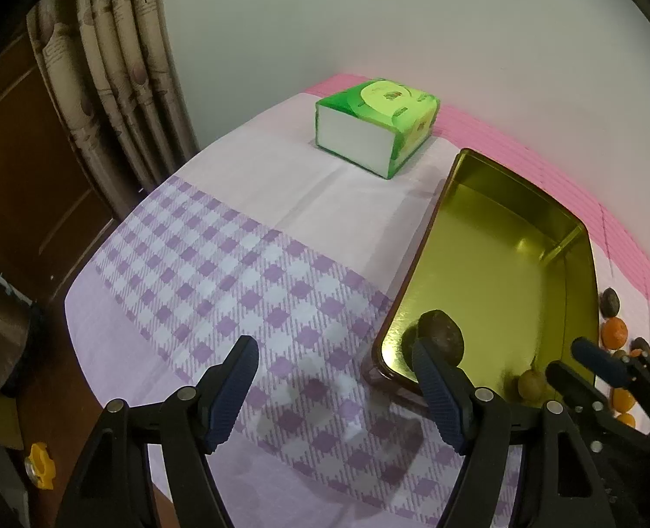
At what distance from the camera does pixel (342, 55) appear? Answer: 40.7 centimeters
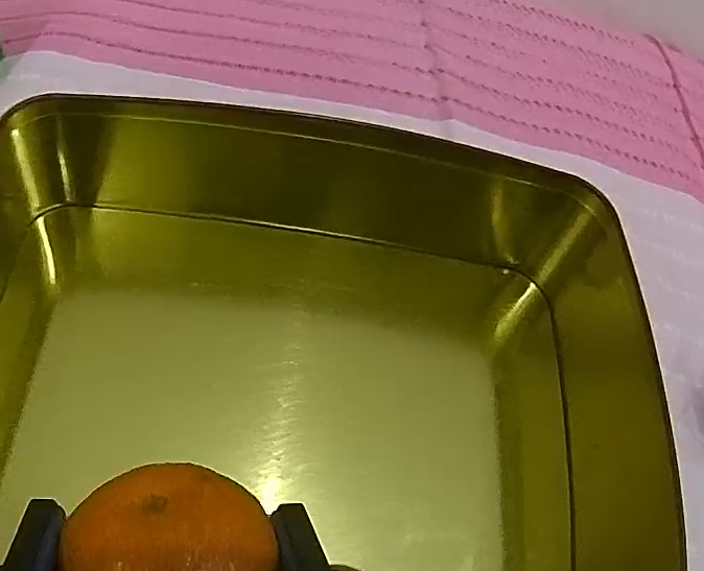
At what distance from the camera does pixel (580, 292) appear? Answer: 19.3 centimeters
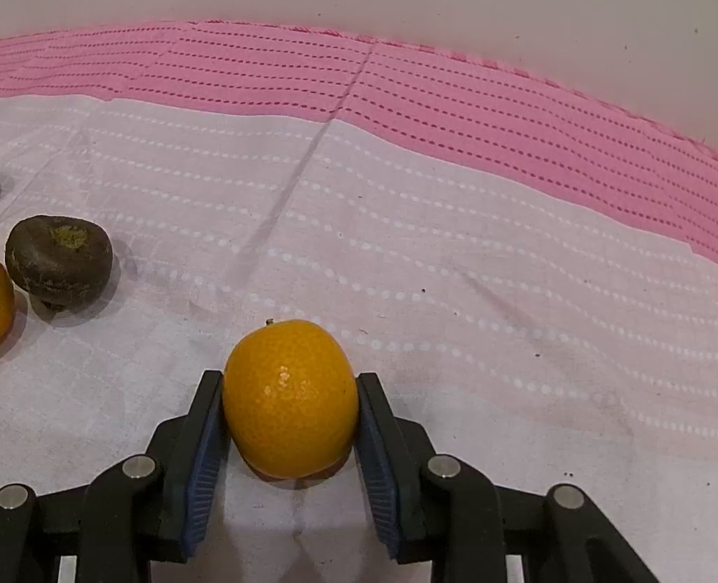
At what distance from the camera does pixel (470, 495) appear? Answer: 7.3 centimeters
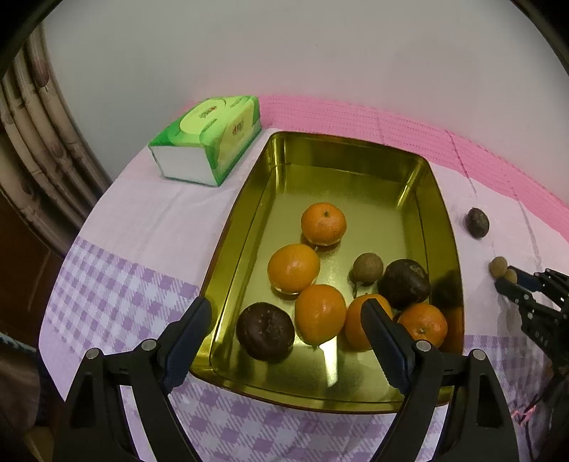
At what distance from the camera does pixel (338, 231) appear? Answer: 17.7 centimeters
